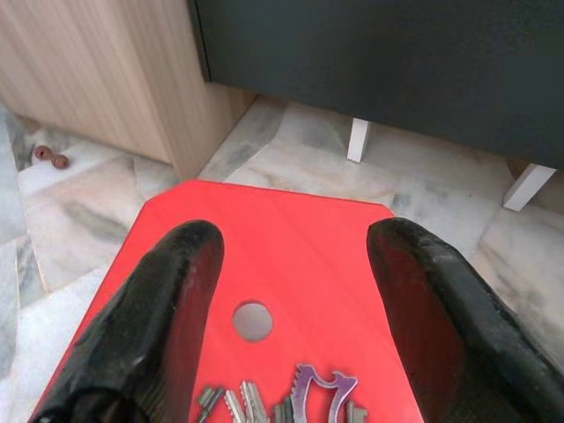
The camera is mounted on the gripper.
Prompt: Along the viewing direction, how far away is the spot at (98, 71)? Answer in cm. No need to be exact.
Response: 69 centimeters

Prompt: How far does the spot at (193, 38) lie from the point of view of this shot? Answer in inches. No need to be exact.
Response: 29 inches

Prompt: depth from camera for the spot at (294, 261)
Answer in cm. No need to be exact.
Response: 29 centimeters

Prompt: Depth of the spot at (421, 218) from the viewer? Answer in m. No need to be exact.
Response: 0.85 meters

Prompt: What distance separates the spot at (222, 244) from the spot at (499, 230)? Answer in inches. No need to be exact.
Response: 36 inches

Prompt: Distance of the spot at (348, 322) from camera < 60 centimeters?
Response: Yes

